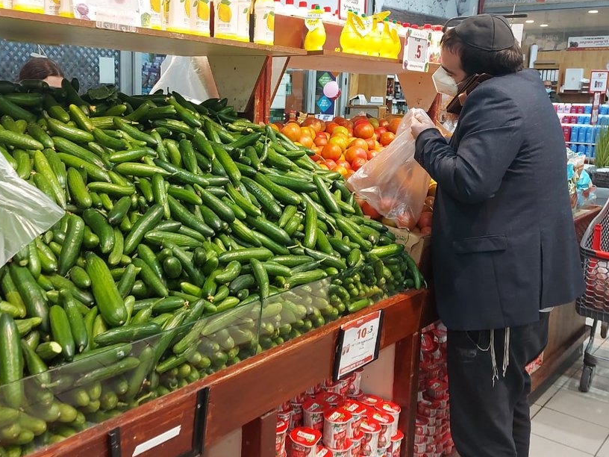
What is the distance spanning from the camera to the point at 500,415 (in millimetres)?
2106

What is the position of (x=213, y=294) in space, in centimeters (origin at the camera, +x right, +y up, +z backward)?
(-24, -17, -157)

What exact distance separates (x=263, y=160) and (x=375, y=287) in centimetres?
66

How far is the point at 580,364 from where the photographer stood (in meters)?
4.11

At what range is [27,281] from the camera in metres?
1.31

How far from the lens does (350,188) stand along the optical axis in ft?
8.05

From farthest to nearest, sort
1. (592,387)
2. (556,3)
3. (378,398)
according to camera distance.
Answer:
(556,3) → (592,387) → (378,398)

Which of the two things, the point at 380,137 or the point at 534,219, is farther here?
the point at 380,137

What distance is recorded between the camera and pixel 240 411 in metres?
1.54

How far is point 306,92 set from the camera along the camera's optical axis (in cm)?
718

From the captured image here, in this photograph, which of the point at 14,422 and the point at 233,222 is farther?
the point at 233,222

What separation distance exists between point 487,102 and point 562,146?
1.13 feet

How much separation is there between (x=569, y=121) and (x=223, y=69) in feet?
22.3

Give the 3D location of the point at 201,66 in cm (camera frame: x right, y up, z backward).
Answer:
(-53, 82, -299)

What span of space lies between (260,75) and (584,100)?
862cm

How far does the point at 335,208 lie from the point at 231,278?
26.5 inches

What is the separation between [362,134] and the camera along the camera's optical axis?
313cm

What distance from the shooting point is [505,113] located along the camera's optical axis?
73.3 inches

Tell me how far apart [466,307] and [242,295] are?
816 mm

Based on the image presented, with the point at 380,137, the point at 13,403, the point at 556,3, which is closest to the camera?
the point at 13,403

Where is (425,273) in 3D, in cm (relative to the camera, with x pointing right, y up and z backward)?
(46, -17, -235)

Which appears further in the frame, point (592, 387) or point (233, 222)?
point (592, 387)

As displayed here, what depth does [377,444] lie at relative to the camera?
221 cm
